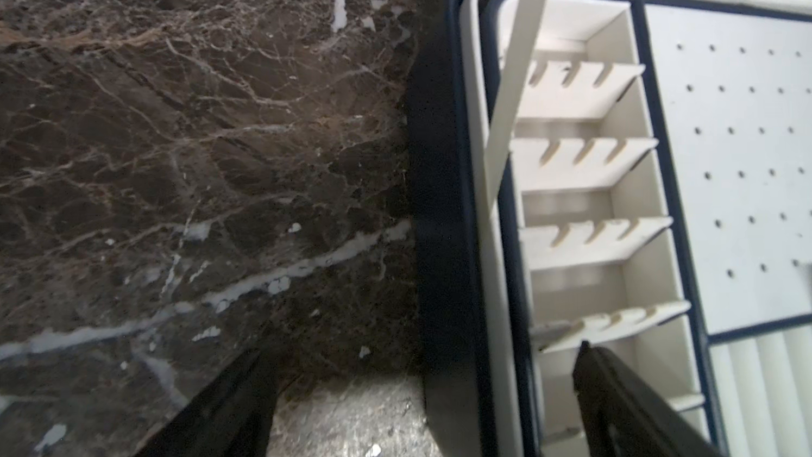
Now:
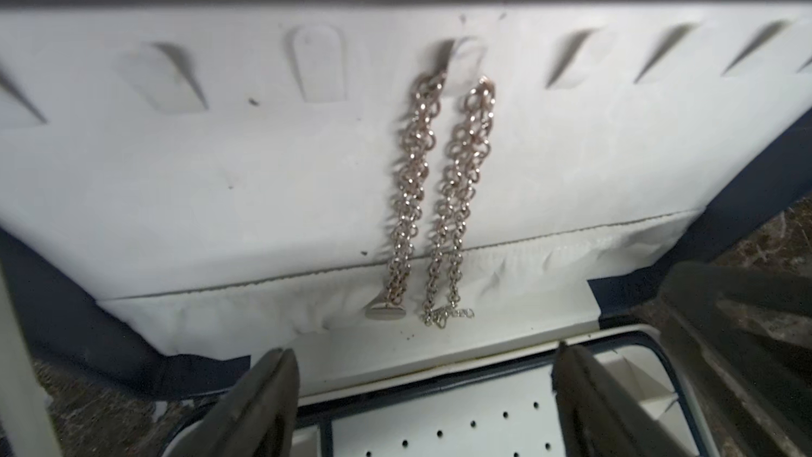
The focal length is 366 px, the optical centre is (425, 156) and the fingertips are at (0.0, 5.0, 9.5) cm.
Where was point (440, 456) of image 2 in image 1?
[742, 68]
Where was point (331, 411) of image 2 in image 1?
out of view
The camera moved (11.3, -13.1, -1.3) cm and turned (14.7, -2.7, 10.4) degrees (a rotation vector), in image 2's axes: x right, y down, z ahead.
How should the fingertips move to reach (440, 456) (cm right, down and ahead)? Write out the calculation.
Match in image 1: (742, 68)
Lens distortion: small
Without the rotation = (742, 68) rotated by (-14.7, 2.7, -10.4) degrees = (744, 105)
Parallax in y = 105 - 456 = -351 px
Pixels from centre = 105 - 156 = -51 px
Depth = (focal length × move down - pixels from centre × move ahead) / parallax = (366 × (-13.1) - (-51) × (-1.3)) / (-351) = (-4794.6 - 66.3) / (-351) = -4860.9 / (-351) = 13.8 cm
Right of the camera ≈ 0.6 cm
Down from the camera ≈ 10.6 cm
Offset = (right, down, depth) - fingertips = (0.6, 10.6, 13.8) - (0.0, 5.0, 9.5) = (0.6, 5.6, 4.3) cm
Between the fingers? no
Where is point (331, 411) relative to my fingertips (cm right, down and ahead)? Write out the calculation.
Match in image 1: out of view, so can't triangulate
Estimated depth ≈ 14.9 cm
Right of the camera ≈ -3.8 cm
Down from the camera ≈ 9.7 cm
Offset = (right, down, depth) - fingertips = (-3.8, 9.7, 14.9) - (0.0, 5.0, 9.5) = (-3.8, 4.7, 5.4) cm
Between the fingers? no
